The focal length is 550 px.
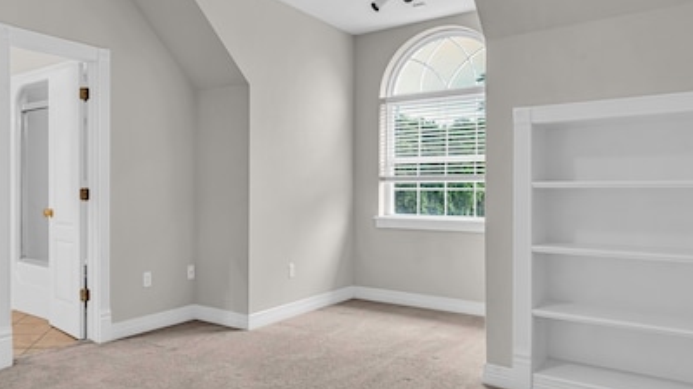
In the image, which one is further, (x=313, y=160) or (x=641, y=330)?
(x=313, y=160)

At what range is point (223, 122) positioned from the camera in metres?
4.46

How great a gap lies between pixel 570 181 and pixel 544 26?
0.84m

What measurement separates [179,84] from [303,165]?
130cm

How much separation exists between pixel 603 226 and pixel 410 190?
249cm

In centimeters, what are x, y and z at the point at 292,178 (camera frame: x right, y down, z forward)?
(-49, -15, 488)

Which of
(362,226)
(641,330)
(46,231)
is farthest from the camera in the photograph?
(362,226)

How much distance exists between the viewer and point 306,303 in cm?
501

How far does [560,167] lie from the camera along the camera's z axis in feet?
10.9

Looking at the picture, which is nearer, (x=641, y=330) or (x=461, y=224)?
(x=641, y=330)

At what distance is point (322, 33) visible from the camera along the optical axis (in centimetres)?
525

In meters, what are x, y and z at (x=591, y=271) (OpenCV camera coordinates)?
(1.35, 0.43, 3.28)

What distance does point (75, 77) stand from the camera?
387cm

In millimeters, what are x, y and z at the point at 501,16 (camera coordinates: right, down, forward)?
(824, -968, 3136)

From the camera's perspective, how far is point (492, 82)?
3270mm

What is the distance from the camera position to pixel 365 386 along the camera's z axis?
3191 millimetres

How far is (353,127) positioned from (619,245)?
3085 mm

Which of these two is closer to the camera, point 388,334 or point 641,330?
point 641,330

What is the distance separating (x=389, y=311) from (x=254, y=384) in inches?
86.0

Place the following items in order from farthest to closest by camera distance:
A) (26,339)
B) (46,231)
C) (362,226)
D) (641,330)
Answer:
(362,226)
(46,231)
(26,339)
(641,330)

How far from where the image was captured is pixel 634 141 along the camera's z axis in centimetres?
312

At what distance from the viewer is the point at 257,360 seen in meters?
3.57

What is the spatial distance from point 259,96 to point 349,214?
1749 mm
